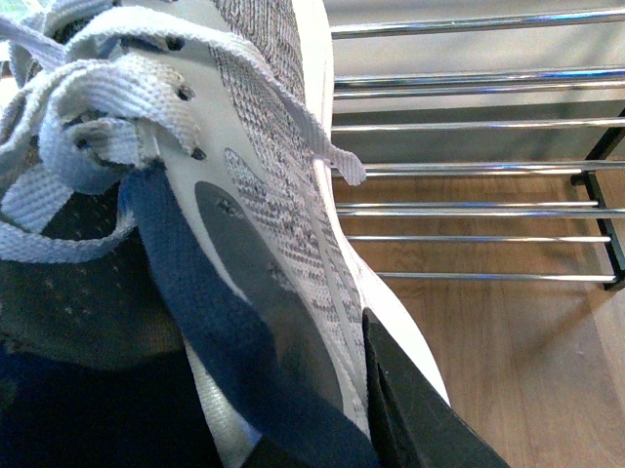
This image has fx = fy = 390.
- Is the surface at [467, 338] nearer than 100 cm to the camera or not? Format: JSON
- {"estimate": true}
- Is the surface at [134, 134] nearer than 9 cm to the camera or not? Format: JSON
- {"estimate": true}
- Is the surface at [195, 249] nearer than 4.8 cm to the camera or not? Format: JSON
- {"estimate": false}
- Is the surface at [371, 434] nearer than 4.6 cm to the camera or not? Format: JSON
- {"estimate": false}
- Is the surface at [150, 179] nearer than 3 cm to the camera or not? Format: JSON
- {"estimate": false}
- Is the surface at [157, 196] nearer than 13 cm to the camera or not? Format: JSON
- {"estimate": true}
